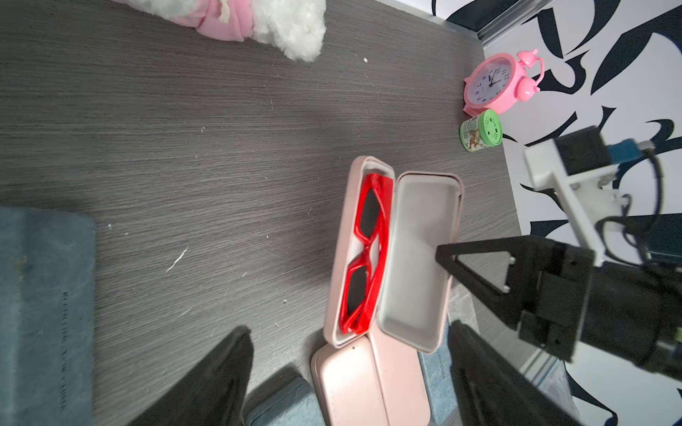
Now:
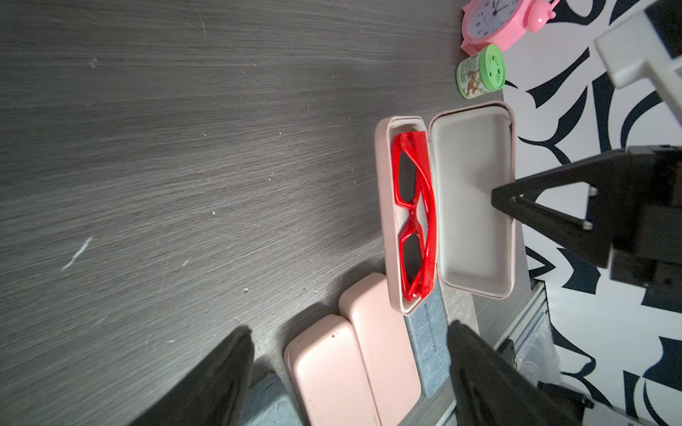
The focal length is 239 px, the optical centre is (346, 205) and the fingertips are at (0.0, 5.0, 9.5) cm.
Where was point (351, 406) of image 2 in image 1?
[366, 416]
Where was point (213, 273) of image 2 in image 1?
[263, 285]
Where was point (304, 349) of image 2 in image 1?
[328, 358]
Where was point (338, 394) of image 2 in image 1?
[356, 403]
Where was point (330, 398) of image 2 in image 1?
[348, 405]
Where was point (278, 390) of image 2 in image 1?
[307, 389]
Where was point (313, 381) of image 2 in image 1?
[335, 387]
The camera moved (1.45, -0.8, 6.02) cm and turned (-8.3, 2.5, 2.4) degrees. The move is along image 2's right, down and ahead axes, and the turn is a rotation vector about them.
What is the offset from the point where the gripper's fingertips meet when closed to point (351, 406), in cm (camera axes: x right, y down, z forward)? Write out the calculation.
Same point in image 1: (366, 416)
Lens distortion: small
Without the rotation = (366, 416) rotated by (8.3, -2.5, -2.4) degrees = (361, 360)
Shift in y = 360 - 406 = -46 px
Pixels from centre = 360 - 205 = 155 px
Depth = (focal length * move down - pixels from centre * move ahead) / shift = (239 * (-0.8) - 155 * 6.02) / (-46) = (-191.2 - 933.1) / (-46) = -1124.3 / (-46) = 24.4 cm
Right of the camera ≈ 0.5 cm
Down from the camera ≈ 19.3 cm
Offset = (right, down, depth) - fingertips = (0.5, 19.3, 24.4) - (0.0, 5.0, 9.5) = (0.5, 14.3, 14.9) cm
Between the fingers? no
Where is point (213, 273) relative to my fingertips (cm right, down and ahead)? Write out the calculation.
Same point in image 1: (263, 285)
Lens distortion: small
Without the rotation = (263, 285) rotated by (8.3, -2.5, -2.4) degrees = (257, 252)
Shift in x = 257 - 213 = 44 px
Pixels from centre = 257 - 346 = -89 px
Depth = (focal length * move right - pixels from centre * move ahead) / shift = (239 * 1.45 - (-89) * 6.02) / 44 = (346.55 - (-535.78)) / 44 = 882.33 / 44 = 20.1 cm
Right of the camera ≈ -11.2 cm
Down from the camera ≈ 5.4 cm
Offset = (right, down, depth) - fingertips = (-11.2, 5.4, 20.1) - (0.0, 5.0, 9.5) = (-11.2, 0.4, 10.6) cm
Between the fingers? no
